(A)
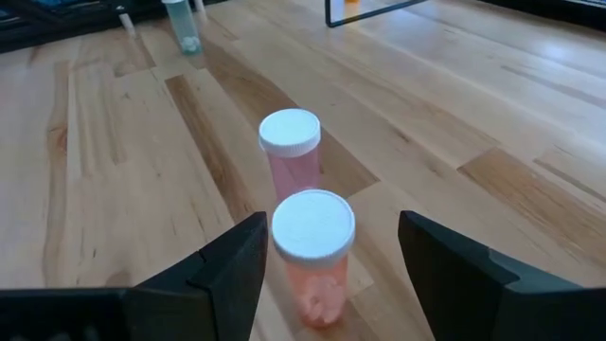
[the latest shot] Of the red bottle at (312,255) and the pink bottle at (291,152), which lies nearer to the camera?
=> the red bottle
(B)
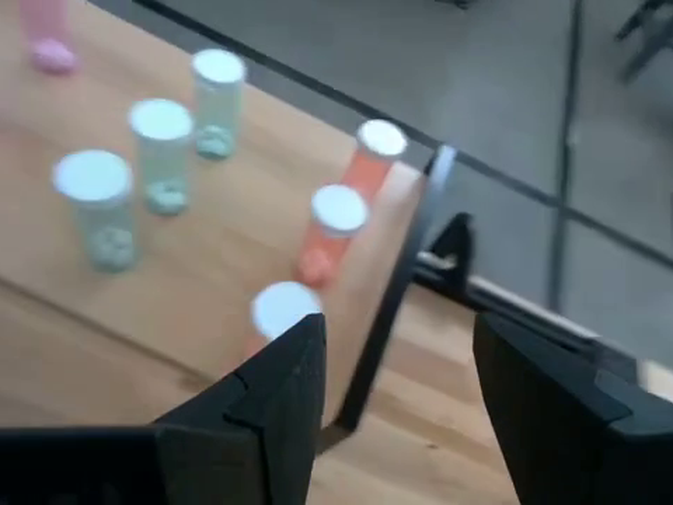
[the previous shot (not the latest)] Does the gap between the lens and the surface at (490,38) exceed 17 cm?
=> yes
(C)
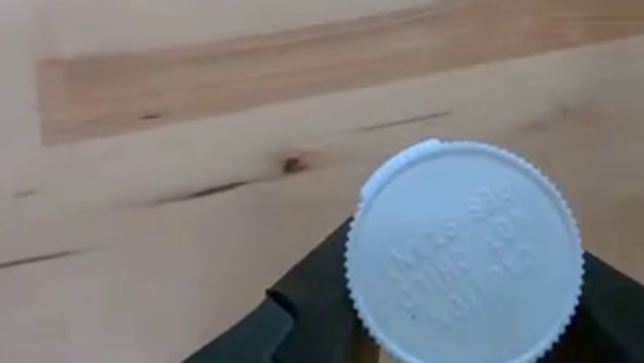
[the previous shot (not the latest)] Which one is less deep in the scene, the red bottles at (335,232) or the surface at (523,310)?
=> the red bottles at (335,232)
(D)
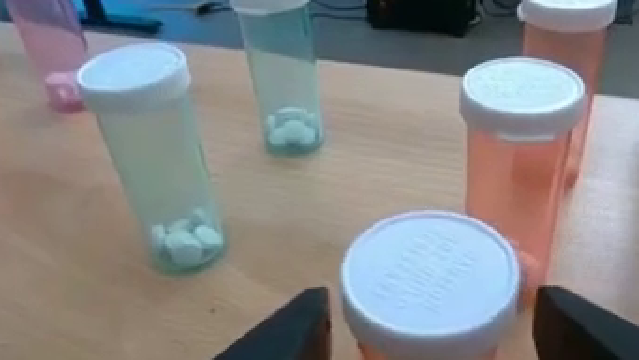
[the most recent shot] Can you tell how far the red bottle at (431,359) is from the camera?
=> 8.0 cm
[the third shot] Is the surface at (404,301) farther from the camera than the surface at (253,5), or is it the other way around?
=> the surface at (253,5)
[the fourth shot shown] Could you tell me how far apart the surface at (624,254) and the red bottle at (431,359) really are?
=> 11.6 cm
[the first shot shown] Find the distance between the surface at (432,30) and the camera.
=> 35.2 cm
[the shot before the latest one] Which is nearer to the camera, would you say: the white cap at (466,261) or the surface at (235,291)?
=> the white cap at (466,261)
